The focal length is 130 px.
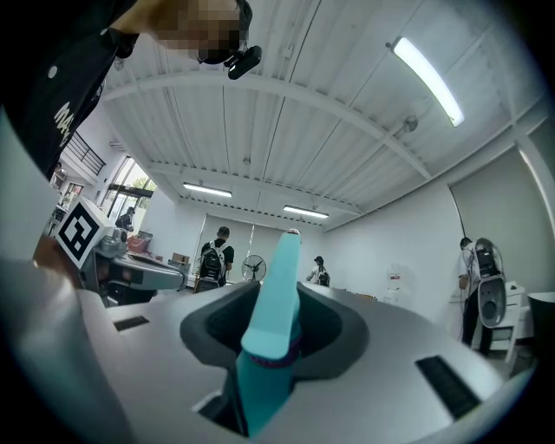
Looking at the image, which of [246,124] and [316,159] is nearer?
[246,124]

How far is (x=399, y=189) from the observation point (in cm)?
207.0

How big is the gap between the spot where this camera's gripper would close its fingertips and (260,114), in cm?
188.5

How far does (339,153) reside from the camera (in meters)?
1.803

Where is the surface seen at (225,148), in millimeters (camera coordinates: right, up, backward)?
(-908, 1200, -1982)

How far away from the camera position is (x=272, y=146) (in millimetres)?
1884

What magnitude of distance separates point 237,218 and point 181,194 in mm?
2180

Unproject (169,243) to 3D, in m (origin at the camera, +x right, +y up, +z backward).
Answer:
(-3.665, -0.810, -3.630)

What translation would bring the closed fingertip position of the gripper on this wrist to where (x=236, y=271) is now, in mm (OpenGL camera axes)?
(-1364, -1660, -3876)

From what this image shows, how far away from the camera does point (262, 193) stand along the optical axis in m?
3.355

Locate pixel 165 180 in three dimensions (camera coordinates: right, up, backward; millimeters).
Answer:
(-3294, 1118, -3031)

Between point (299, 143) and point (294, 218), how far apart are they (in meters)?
3.115

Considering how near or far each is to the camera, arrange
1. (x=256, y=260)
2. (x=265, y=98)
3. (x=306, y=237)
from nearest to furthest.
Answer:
(x=265, y=98) → (x=256, y=260) → (x=306, y=237)

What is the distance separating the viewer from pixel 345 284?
327.6cm

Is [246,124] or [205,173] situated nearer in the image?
[246,124]

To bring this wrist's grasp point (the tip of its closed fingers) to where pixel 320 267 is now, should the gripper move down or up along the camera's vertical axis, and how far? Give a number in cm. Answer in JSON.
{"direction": "down", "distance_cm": 110.5}

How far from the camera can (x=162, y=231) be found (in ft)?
12.001

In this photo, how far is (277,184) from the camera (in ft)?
9.310

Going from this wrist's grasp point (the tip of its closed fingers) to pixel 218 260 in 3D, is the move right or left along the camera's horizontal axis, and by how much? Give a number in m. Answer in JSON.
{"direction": "left", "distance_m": 0.829}

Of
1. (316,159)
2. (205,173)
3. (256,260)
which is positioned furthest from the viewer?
(256,260)

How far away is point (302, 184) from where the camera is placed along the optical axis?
272.2 centimetres

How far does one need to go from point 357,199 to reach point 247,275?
360.1 cm

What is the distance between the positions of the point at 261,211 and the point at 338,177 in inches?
111.80

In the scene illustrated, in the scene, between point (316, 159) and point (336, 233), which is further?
point (336, 233)

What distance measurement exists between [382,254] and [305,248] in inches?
102.80

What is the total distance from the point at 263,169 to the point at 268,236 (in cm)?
267.9

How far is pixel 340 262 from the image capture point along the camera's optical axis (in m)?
3.707
